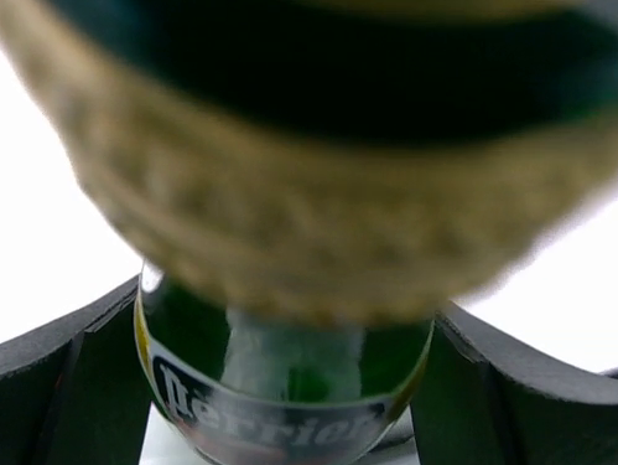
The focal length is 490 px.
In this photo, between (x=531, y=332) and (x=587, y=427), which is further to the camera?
(x=531, y=332)

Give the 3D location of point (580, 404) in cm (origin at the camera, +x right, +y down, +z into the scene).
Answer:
(2.8, 1.8, 5.1)

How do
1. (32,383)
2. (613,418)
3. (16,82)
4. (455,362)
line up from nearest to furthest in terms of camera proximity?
(613,418)
(32,383)
(455,362)
(16,82)

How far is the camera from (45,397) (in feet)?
0.25

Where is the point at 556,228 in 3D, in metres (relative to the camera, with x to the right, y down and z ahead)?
(0.119, -0.002, 0.232)

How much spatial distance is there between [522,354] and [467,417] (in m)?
0.01

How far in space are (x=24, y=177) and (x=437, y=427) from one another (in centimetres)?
17.7

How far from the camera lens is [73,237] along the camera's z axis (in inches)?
7.40

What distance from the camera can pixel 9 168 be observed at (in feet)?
0.62

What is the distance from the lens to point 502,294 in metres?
0.22

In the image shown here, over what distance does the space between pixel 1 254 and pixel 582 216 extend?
257 millimetres

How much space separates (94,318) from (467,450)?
78mm

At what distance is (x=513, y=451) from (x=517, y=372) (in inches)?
0.47

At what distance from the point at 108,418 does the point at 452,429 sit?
0.229 ft

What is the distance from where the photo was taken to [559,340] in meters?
0.22

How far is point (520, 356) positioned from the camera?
84mm

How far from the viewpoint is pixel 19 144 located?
7.61 inches

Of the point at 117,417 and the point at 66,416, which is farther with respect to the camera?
the point at 117,417

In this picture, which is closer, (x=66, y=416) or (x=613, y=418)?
(x=613, y=418)

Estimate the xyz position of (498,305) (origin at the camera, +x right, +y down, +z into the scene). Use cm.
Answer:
(8.4, 3.2, 21.5)

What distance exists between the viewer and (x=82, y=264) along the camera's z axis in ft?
0.61

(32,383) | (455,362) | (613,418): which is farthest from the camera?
(455,362)

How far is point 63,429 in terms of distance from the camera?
0.270 ft
